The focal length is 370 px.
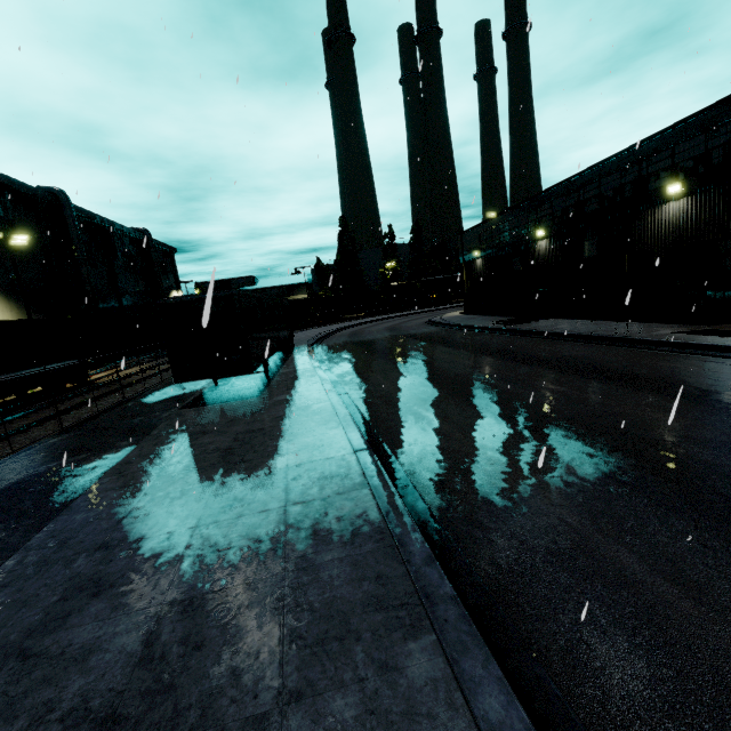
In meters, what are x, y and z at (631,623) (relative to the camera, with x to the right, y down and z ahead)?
(2.30, 2.23, 3.17)

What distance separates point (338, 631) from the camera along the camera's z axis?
318cm

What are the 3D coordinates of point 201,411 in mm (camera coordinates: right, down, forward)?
(-5269, 1487, 11750)

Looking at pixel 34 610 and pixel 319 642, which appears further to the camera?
pixel 34 610

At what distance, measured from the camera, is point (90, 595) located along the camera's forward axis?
4043 mm

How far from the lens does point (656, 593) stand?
3420 millimetres

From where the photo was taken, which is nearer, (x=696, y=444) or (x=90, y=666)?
(x=90, y=666)

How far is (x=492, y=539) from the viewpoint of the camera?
4.44m

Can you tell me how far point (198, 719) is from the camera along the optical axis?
104 inches

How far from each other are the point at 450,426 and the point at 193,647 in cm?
620

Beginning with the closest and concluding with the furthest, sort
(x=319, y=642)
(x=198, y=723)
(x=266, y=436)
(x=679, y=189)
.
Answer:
(x=198, y=723)
(x=319, y=642)
(x=266, y=436)
(x=679, y=189)

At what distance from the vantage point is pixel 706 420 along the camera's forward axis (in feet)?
22.3

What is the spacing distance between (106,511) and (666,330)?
18637 millimetres

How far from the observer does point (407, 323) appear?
38.9 metres

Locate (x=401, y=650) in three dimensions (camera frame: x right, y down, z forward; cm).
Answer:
(29, 228, 293)

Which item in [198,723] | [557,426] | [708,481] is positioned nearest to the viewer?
[198,723]

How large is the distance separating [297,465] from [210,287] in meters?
5.74

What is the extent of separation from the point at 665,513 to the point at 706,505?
0.55 m

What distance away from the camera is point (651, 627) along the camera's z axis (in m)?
3.11

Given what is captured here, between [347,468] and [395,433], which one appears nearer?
[347,468]

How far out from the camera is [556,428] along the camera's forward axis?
7359 millimetres

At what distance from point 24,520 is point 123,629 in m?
5.37

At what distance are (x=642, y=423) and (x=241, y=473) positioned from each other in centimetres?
769
